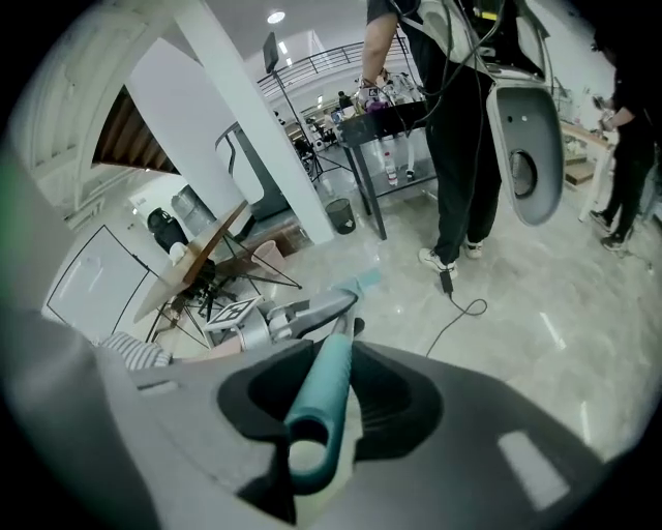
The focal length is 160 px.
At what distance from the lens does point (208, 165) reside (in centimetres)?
118.7

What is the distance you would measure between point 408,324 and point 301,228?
113.8 centimetres

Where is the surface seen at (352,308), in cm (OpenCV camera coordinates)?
(2.4, 5.4, 18.4)

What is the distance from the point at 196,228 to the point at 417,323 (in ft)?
11.058

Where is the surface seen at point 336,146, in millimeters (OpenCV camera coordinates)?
(139, -3877, 4406)

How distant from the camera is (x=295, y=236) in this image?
1.441m

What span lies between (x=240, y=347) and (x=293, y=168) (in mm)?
1219

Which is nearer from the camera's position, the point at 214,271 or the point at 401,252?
the point at 401,252

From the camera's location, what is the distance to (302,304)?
0.184 metres

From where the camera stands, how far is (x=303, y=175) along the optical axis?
108.8 cm

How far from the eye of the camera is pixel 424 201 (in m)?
1.303

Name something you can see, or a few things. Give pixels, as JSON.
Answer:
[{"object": "teal end grip", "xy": [323, 399]}]

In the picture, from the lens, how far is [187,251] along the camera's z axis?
610mm

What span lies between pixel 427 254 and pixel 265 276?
1430 mm

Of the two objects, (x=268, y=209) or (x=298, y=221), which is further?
(x=268, y=209)

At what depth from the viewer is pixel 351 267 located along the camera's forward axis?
114.0 centimetres

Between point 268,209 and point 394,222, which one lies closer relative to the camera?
point 394,222

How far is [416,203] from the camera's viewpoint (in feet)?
4.371
